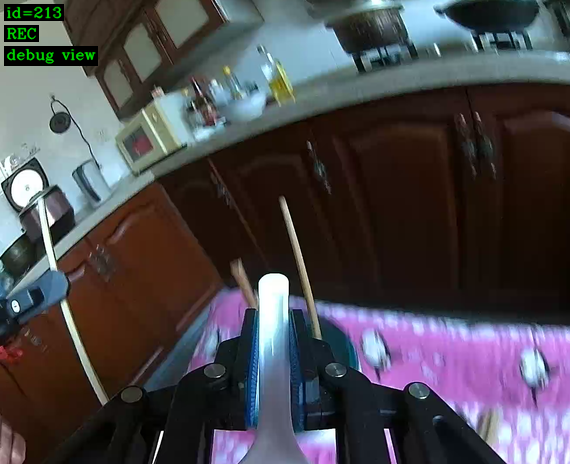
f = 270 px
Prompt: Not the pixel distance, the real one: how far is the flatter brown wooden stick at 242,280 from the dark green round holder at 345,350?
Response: 0.11 m

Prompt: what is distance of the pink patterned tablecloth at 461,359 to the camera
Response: 0.21 m

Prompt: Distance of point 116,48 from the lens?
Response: 1.02 m

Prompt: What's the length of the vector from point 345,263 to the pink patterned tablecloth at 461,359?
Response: 0.67 m

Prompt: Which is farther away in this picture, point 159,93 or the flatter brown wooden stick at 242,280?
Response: point 159,93

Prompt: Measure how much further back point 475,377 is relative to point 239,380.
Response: 0.12 m

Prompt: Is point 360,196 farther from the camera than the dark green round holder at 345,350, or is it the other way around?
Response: point 360,196

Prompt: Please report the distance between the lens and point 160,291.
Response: 1.10 m

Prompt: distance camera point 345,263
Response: 0.88 m

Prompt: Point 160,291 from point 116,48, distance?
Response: 1.36 m

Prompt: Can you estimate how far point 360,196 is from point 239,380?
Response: 0.68 m

